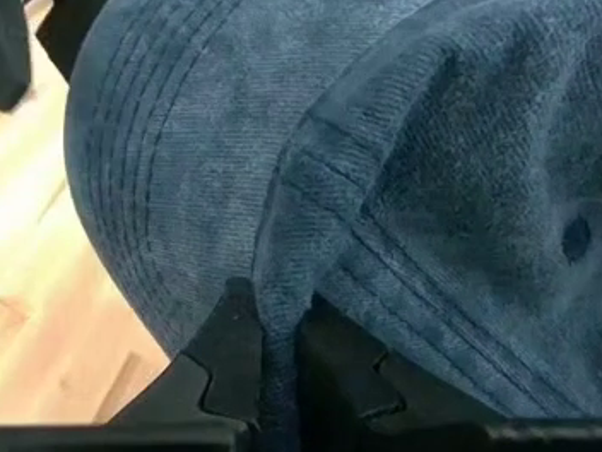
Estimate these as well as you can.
**Question:** Which is more close to camera, the blue hat located at (401, 134) or the surface at (45, 295)?
**Answer:** blue hat located at (401, 134)

**Question:** Which is more close to camera, the surface at (91, 255) or the surface at (325, 348)?
**Answer:** surface at (325, 348)

**Question:** camera to the surface at (286, 35) distance pls
(Unit: millimetres) Number only.
**Answer:** 121

**Question:** Could you estimate how far the surface at (349, 55) is from the camera (millimetres)? Number only.
**Answer:** 116

